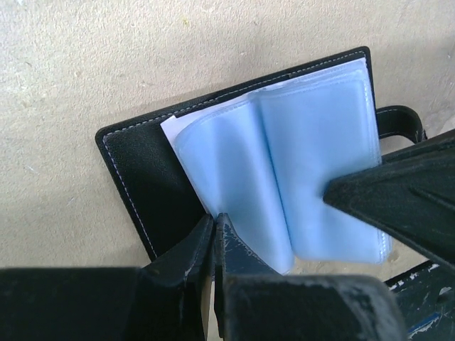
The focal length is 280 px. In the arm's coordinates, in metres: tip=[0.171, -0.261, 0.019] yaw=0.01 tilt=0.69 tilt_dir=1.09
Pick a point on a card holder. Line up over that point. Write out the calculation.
Card holder: at (165, 209)
Where the gripper would land: (211, 214)
Error right in the picture ≈ -0.026 m
Error up in the picture ≈ 0.008 m
Picture right, in the arm's axes = (cos(yaw), sin(yaw)) = (cos(0.01), sin(0.01)) = (1.000, 0.010)
Picture up, in the arm's axes = (-sin(yaw), cos(yaw)) = (-0.010, 1.000)
Move = error right × picture right + error up × picture up = -0.026 × (1.000, 0.010) + 0.008 × (-0.010, 1.000) = (-0.026, 0.008) m
New position = tip + move = (0.171, -0.261) + (-0.026, 0.008) = (0.145, -0.253) m
Length of the move = √((-0.026)² + 0.008²) = 0.027 m
Lined up before moving (within 0.02 m)? 0.027 ≥ 0.02, so no
